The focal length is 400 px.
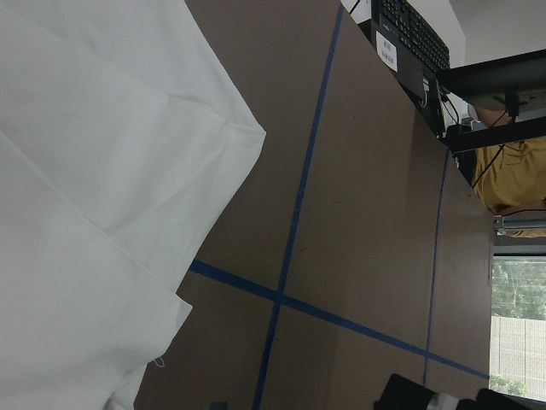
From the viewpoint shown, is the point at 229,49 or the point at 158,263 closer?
the point at 158,263

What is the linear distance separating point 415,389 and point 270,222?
0.191 metres

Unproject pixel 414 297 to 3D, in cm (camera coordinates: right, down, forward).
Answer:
(22.9, 14.7, 64.7)

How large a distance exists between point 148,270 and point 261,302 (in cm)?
13.1

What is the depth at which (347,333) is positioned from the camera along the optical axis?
488 millimetres

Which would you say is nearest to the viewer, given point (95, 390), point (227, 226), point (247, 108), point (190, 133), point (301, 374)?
point (95, 390)

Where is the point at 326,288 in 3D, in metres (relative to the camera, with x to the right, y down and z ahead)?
(0.061, 0.094, 0.460)

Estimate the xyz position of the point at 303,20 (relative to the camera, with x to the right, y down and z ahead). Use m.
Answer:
(0.035, -0.219, 0.466)

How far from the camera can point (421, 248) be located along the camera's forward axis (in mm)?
685

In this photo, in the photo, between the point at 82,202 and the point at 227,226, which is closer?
the point at 82,202

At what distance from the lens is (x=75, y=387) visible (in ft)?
0.765

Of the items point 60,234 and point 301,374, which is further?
point 301,374

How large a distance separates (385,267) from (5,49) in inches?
19.91

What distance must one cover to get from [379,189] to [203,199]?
33.1 centimetres

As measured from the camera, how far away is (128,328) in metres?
0.260

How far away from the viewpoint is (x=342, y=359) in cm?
47.6

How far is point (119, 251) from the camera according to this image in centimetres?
27.0

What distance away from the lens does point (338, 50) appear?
20.57 inches

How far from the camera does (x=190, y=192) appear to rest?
1.044 feet

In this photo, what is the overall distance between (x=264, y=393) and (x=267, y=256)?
127 mm

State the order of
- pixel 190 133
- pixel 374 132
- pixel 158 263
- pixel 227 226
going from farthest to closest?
pixel 374 132, pixel 227 226, pixel 190 133, pixel 158 263

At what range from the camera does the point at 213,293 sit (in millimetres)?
335

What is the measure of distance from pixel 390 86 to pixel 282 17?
0.271 m
